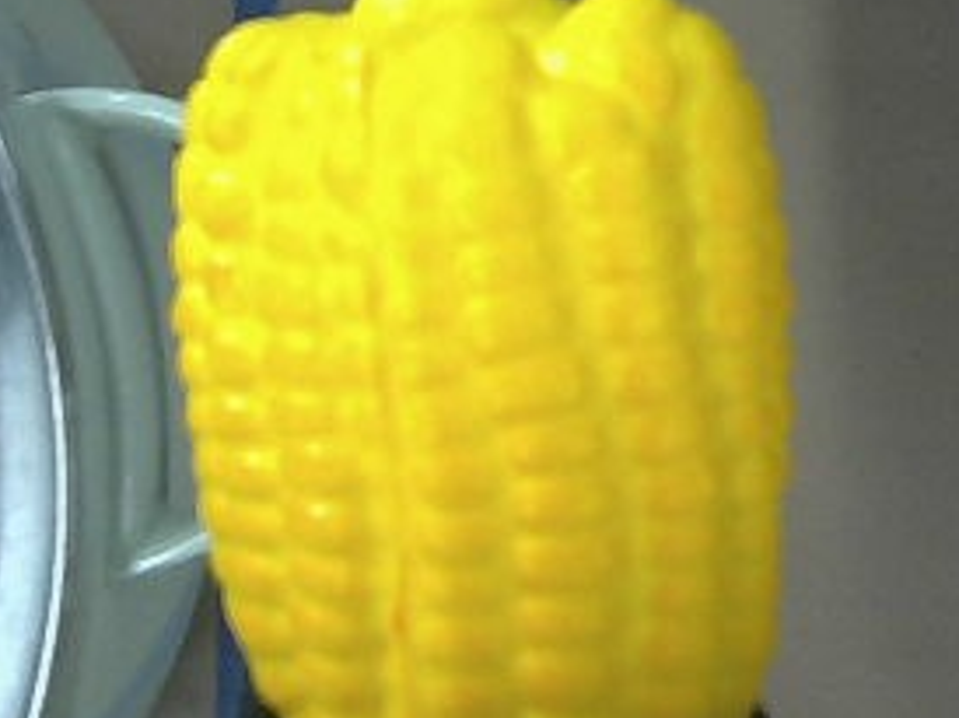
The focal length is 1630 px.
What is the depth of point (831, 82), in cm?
35.1
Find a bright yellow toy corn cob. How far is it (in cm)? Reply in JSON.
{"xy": [481, 306], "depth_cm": 11.3}
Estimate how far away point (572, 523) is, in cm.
11.4
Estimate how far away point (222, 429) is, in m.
0.126
